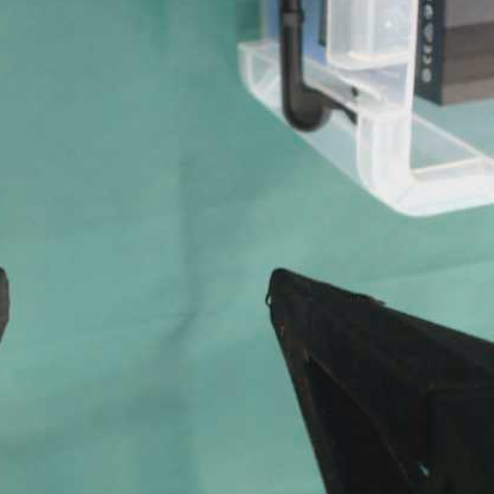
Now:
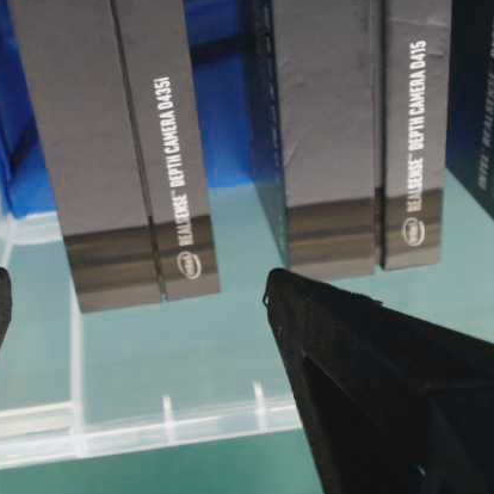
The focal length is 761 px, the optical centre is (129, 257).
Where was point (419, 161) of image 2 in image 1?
out of view
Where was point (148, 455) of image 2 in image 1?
hidden
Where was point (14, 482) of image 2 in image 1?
[208, 369]
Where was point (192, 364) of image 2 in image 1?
out of view
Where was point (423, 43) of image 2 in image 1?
out of view
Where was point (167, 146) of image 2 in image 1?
out of view
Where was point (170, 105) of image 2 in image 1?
out of view
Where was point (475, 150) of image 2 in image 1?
out of view
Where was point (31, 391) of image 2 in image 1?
[434, 156]
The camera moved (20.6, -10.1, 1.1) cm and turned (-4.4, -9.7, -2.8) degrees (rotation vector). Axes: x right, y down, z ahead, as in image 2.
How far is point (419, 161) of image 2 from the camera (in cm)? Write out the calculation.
Same point in image 1: out of view, so can't triangulate
Depth ≈ 25.4 cm
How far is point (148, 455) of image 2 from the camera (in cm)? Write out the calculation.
Same point in image 1: hidden, so can't triangulate
Depth ≈ 47.2 cm
